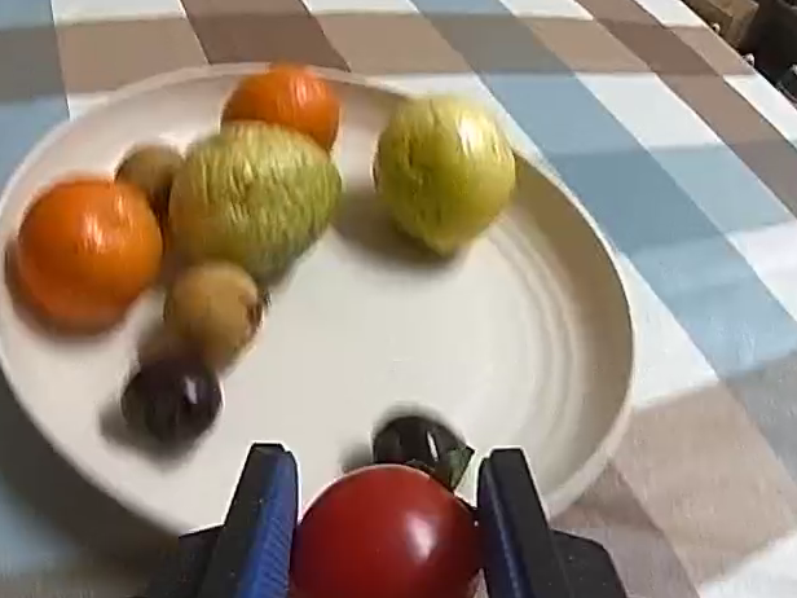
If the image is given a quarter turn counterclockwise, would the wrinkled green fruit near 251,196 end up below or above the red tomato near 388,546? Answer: Below
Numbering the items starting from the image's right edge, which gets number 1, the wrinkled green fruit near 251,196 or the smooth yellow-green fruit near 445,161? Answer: The smooth yellow-green fruit
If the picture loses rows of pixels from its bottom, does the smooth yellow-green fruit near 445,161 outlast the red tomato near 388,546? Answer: Yes
